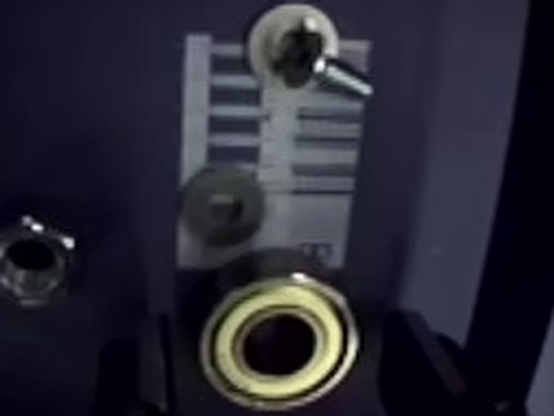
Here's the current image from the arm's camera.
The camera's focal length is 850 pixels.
The segment joining the small screw at 304,49 and the dark washer at 227,201 has a length of 0.035 m.
From the viewpoint of this photo, the bearing at 282,342 is 0.182 m away.
Along the camera's viewing axis, the dark washer at 227,201 is 0.172 m out.
The scene depth at the point at 218,133 is 0.165 m.
